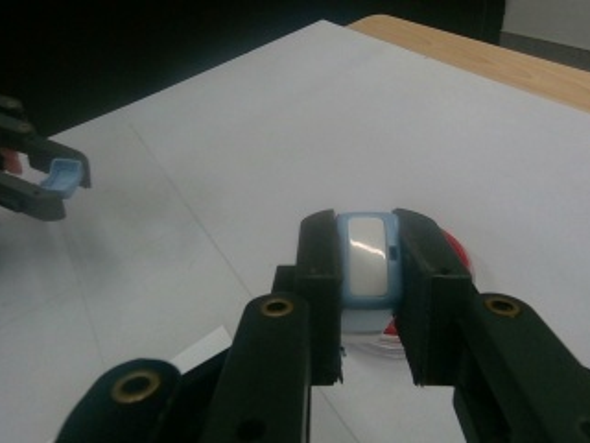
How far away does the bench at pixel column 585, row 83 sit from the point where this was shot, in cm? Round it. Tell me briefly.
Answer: Looking through the camera, the bench at pixel column 585, row 83 is about 36cm away.
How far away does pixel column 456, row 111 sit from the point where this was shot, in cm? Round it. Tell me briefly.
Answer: Looking through the camera, pixel column 456, row 111 is about 34cm away.
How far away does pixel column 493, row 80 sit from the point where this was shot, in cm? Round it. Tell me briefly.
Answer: Looking through the camera, pixel column 493, row 80 is about 36cm away.
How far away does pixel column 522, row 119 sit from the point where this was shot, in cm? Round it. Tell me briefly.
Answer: Looking through the camera, pixel column 522, row 119 is about 32cm away.
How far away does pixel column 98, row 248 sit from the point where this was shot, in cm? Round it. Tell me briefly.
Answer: Looking through the camera, pixel column 98, row 248 is about 32cm away.
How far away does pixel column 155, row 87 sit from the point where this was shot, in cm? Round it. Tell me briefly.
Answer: Looking through the camera, pixel column 155, row 87 is about 54cm away.
